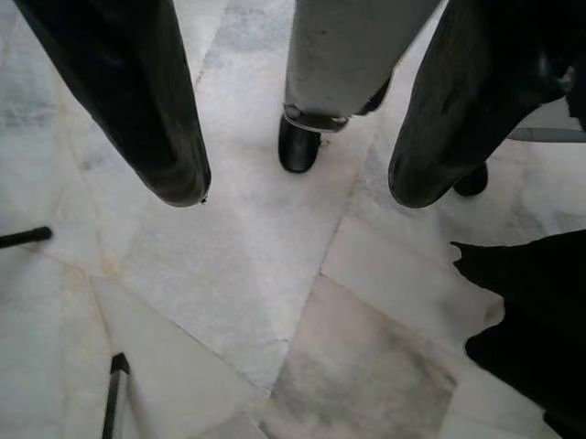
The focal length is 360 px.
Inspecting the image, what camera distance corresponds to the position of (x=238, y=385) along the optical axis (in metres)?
0.613

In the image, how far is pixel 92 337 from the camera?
1.976 feet

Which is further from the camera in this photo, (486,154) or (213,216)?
(213,216)

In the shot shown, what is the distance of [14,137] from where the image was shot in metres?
0.606

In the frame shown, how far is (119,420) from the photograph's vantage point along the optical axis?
59.1 centimetres

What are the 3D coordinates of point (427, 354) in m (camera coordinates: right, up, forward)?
(0.227, -0.221, 0.630)

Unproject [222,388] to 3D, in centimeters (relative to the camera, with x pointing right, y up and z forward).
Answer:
(-11.9, -27.0, 61.1)

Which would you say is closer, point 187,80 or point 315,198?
point 187,80

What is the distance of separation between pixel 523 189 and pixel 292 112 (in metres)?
0.447

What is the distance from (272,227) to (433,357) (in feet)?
1.160

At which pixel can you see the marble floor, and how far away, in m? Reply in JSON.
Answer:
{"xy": [276, 302], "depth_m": 0.618}

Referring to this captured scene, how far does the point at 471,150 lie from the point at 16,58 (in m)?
0.776

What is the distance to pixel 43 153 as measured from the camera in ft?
1.994

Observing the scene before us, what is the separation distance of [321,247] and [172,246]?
24.8 cm

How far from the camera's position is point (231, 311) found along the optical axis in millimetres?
614

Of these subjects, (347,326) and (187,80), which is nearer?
(187,80)

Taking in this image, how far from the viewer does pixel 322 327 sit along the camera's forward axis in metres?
0.621

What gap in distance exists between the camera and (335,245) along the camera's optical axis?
622 mm
